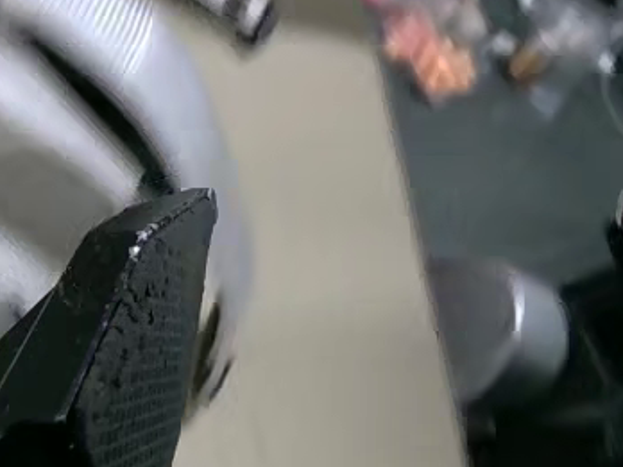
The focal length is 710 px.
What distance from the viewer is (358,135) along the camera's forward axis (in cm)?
25.0

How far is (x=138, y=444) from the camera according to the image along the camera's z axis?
0.247 feet

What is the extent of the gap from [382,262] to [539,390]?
0.588 feet

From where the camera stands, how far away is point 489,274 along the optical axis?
38.3cm

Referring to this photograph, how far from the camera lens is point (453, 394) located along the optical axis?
0.210 meters

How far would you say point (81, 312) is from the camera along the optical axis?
2.74 inches

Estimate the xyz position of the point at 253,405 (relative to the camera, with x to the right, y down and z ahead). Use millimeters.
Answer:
(-14, 42, 180)

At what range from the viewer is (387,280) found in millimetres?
220

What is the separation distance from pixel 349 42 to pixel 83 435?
0.768 feet

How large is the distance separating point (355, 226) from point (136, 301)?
0.510ft

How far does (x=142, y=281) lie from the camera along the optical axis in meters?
0.076

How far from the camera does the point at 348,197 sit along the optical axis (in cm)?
23.1

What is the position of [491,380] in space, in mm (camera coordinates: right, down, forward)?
(87, 71, 346)

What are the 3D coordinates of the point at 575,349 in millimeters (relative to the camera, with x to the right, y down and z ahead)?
(142, 62, 379)

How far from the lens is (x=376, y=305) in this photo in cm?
21.3

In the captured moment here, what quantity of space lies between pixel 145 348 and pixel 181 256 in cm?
1.7

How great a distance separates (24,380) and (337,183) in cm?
17.4
